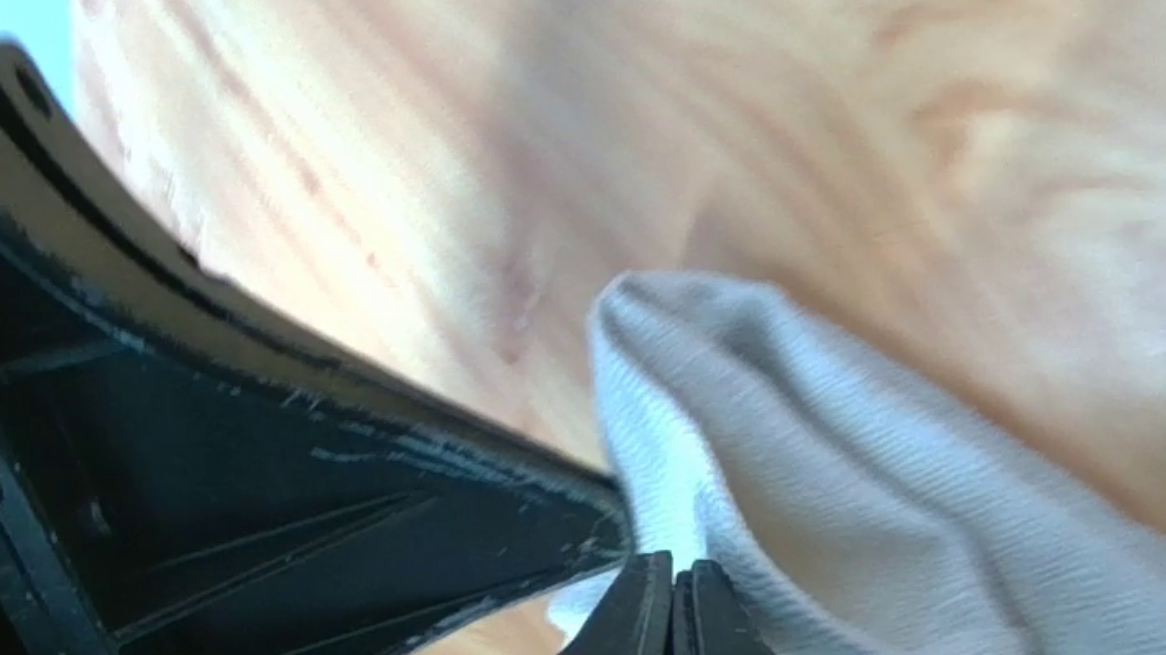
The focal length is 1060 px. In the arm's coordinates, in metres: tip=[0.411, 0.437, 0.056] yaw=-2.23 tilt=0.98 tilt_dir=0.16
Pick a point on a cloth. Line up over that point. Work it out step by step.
Cloth: pixel (938, 568)
Going straight down, the gripper lands at: (761, 541)
Error right in the image ≈ 0.026 m
Error up in the image ≈ 0.001 m
Image right, in the arm's axes = (cos(yaw), sin(yaw)) = (cos(-2.23), sin(-2.23)) = (-0.612, -0.790)
Image up, in the arm's axes = (-sin(yaw), cos(yaw)) = (0.790, -0.612)
Move = error right · image right + error up · image up = 0.026 · (-0.612, -0.790) + 0.001 · (0.790, -0.612) = (-0.015, -0.021) m
New position = tip + move = (0.411, 0.437) + (-0.015, -0.021) = (0.396, 0.416) m
Distance to move = √((-0.015)² + (-0.021)²) = 0.026 m
Already lined up (within 0.02 m)? 0.026 ≥ 0.02, so no
